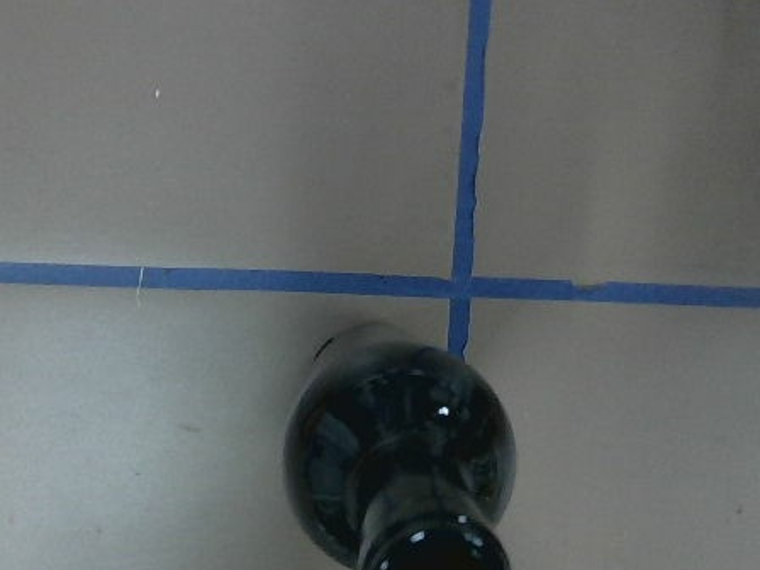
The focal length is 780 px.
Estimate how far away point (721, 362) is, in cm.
38.9
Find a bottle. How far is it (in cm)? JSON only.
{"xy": [399, 443], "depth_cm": 20.8}
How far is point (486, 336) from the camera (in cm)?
38.3
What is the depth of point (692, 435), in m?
0.40
